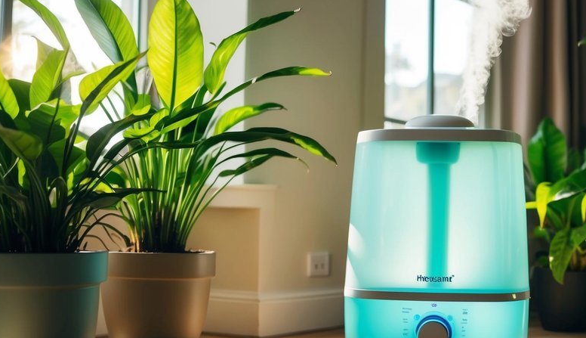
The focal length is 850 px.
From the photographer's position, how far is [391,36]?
3122 mm

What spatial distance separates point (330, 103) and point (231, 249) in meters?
0.57

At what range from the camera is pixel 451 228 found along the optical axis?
1.70 meters

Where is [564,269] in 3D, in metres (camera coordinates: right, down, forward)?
(0.83, 0.31, 2.54)

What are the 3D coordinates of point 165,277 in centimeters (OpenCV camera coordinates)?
(-29, 25, 197)

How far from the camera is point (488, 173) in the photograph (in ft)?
5.60

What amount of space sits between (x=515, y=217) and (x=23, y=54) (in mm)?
1405

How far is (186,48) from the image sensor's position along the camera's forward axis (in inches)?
74.8

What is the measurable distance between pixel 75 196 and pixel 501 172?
0.85m

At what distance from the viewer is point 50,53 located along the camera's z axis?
5.69 ft

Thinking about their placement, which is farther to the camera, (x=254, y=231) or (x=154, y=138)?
(x=254, y=231)

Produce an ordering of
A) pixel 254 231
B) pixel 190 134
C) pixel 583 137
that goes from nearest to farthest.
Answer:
1. pixel 190 134
2. pixel 254 231
3. pixel 583 137

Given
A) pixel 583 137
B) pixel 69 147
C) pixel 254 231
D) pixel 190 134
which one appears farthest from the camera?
pixel 583 137

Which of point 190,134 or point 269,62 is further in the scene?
point 269,62

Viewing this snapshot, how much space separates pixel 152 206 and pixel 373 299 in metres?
0.60

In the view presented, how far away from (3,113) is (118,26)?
451 mm

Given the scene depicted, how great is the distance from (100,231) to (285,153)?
760mm

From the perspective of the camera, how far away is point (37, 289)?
5.19 feet

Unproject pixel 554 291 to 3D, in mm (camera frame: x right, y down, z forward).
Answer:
(893, 418, 2839)

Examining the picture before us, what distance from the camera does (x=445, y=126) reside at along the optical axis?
1.74 m

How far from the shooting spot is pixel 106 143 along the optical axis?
1.62 m

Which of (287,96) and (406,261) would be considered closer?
(406,261)

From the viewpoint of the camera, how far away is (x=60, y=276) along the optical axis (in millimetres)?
1595
